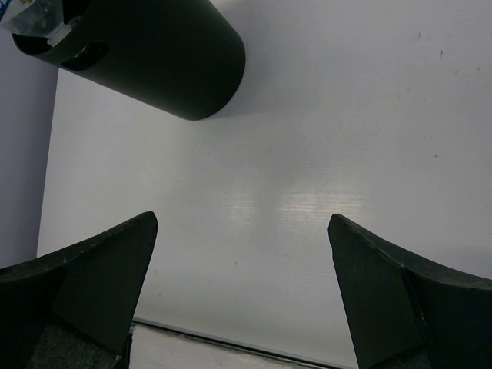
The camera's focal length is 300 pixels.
<question>how far sideways is the bottle at pixel (33, 18) from the tool tip
No need to be exact. Reply in plain English.</question>
<answer>About 9 in left.</answer>
<question>Is the black round plastic bin at pixel (171, 54) leftwards compared to the claw?</question>
<answer>yes</answer>
<question>how far forward must the claw go to be level with the bottle at pixel (33, 18)
No need to be exact. Reply in plain English.</question>
<answer>Something like 9 in.</answer>
<question>Forward gap along the gripper's axis between gripper tips and the black round plastic bin at pixel (171, 54)? No need to be exact. Reply in plain English.</question>
<answer>Around 11 in to go.</answer>
